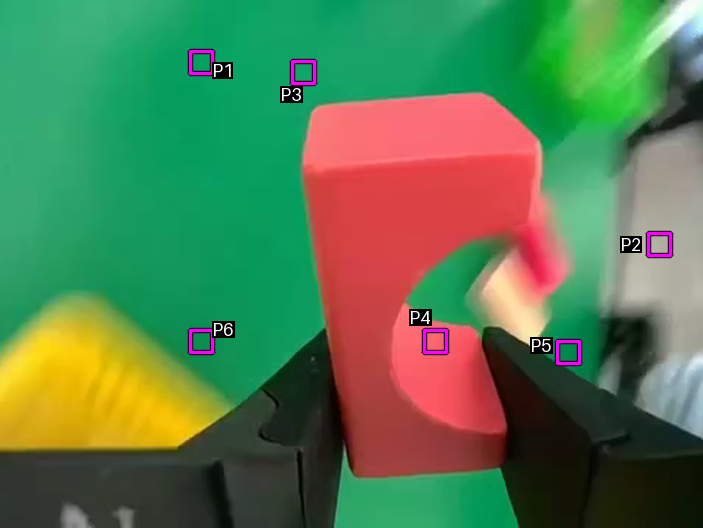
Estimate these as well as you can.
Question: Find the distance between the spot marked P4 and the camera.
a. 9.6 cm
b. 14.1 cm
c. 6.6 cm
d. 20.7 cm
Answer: a

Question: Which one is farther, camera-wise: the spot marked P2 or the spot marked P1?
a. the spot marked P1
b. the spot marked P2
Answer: b

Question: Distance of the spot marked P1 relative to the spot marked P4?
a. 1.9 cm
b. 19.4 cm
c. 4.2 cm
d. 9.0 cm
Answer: b

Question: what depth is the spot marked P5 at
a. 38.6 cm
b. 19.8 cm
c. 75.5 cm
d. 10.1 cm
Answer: a

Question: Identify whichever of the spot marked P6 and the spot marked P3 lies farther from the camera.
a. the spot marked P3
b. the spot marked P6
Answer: a

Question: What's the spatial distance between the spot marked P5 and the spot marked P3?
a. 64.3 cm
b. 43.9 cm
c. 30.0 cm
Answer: c

